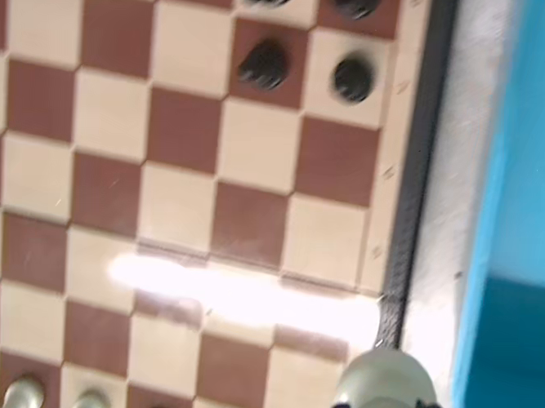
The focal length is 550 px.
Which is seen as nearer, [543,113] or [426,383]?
[426,383]

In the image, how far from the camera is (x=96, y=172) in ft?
0.81

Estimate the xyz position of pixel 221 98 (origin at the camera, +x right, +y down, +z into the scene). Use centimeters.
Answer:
(-1.8, -3.9, 21.9)

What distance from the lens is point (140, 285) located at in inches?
10.01

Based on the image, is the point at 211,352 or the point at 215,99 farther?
the point at 211,352

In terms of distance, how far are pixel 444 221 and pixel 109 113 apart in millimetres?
141

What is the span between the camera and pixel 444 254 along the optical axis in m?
0.23

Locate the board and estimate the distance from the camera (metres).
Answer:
(240, 291), 0.240 metres

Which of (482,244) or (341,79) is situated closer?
(482,244)

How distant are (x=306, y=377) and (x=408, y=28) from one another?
14.0 centimetres

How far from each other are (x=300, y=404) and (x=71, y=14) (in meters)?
0.17

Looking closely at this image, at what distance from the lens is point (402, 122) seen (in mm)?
199

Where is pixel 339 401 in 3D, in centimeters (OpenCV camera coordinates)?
(1.4, 3.5, 11.1)

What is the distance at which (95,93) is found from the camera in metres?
0.23

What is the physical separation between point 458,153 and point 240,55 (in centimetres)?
9.3

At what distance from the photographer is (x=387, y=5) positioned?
189 mm

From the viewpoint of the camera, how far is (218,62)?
215 millimetres

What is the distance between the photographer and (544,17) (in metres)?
0.18
